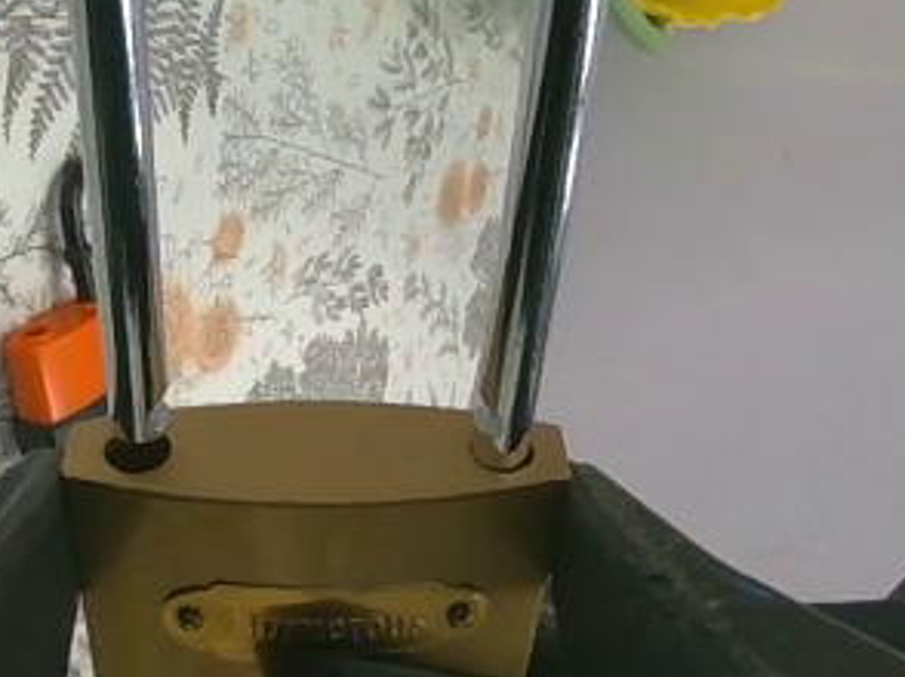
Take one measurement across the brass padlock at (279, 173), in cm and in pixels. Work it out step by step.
Physical size ~ 4.6 cm
Opposite edges: (86, 172), (572, 175)
Size in the image = sqrt((572 - 86)**2 + (175 - 172)**2) = 486 px
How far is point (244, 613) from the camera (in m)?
0.140
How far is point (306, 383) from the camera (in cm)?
55.4
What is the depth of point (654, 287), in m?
0.768
